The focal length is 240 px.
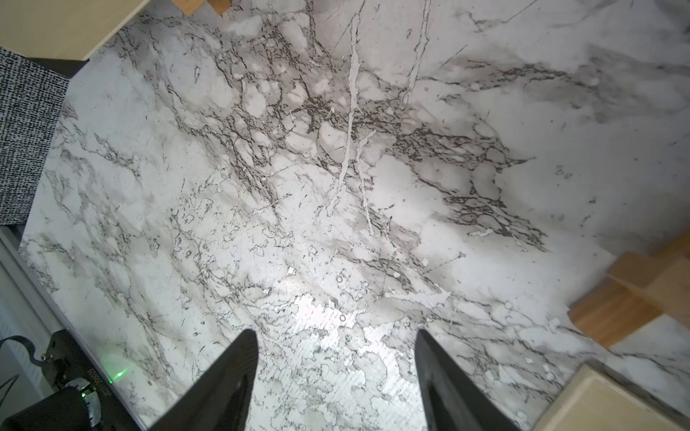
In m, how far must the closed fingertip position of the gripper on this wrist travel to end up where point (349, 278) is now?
0.11

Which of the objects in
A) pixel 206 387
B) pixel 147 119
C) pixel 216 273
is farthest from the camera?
pixel 147 119

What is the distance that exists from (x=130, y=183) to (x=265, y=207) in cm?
18.9

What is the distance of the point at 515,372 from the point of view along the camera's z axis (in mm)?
165

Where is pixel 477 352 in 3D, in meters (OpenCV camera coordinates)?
(0.101, 0.096, 0.172)

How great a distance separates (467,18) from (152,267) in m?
0.37

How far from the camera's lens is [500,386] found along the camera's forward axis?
0.550 ft

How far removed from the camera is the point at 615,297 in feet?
0.46

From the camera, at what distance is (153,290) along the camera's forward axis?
0.895 feet

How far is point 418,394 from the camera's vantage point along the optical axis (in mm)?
184

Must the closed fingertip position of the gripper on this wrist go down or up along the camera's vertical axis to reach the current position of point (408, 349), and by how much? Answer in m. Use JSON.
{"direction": "down", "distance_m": 0.051}

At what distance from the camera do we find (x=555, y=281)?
15.9cm

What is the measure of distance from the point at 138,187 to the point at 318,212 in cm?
22.9

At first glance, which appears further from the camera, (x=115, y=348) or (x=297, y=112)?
(x=115, y=348)

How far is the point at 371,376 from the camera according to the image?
7.68 inches

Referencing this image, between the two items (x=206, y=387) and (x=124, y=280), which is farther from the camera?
(x=124, y=280)

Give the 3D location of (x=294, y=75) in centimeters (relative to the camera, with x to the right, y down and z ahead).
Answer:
(-3.8, -11.4, 22.0)

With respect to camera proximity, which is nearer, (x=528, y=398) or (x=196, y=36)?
(x=528, y=398)

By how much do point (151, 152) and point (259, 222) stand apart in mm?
163

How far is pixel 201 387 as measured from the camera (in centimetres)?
6.6

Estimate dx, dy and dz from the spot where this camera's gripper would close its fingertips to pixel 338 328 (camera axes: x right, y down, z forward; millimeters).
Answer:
(1, 44, 109)

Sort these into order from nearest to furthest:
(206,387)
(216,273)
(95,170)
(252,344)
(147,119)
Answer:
(206,387)
(252,344)
(216,273)
(147,119)
(95,170)

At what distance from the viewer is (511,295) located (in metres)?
0.17

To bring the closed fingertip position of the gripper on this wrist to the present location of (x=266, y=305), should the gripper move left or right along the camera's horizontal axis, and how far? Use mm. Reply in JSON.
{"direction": "left", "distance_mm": 66}

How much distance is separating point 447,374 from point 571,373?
0.15 metres

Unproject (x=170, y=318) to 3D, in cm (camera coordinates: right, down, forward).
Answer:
(-18.2, 11.2, 26.4)

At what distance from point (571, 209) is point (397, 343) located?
0.485 feet
